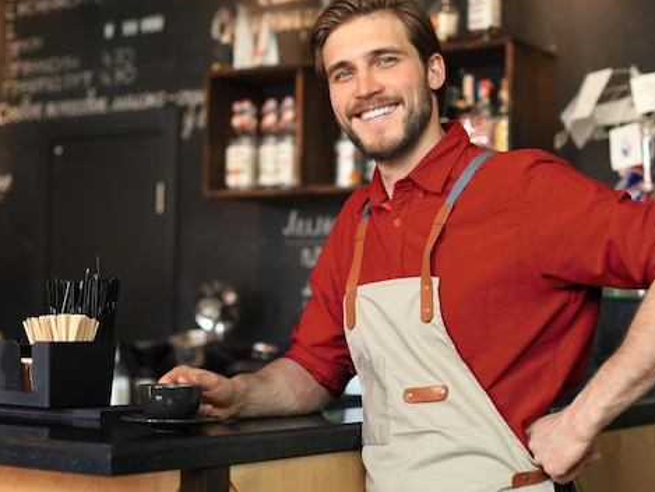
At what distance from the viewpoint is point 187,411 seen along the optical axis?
200cm

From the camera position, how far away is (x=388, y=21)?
2.21m

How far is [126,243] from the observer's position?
17.9 feet

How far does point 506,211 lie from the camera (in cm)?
202

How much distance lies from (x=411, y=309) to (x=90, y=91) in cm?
392

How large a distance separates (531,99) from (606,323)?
0.78 meters

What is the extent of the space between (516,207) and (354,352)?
38 centimetres

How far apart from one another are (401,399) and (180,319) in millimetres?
3335

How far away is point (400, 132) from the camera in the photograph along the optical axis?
2.16m

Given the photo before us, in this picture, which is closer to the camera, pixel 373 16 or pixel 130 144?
pixel 373 16

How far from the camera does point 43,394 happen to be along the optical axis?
2.08m

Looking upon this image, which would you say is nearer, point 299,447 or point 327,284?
point 299,447

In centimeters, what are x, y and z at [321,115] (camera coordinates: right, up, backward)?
(-2, 49, -458)

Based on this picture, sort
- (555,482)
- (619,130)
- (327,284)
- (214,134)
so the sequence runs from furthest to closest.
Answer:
(214,134) → (619,130) → (327,284) → (555,482)

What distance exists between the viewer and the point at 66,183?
569 cm

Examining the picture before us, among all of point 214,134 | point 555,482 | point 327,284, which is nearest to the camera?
point 555,482

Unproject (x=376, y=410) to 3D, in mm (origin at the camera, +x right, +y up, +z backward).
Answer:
(82, -275, -2048)

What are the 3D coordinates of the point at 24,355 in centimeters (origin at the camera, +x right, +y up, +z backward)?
(-53, -19, -216)

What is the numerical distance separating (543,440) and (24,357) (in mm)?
910

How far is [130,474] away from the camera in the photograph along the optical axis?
1714 millimetres

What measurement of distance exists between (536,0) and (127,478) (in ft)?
9.49

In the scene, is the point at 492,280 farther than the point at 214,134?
No

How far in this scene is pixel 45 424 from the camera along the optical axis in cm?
200
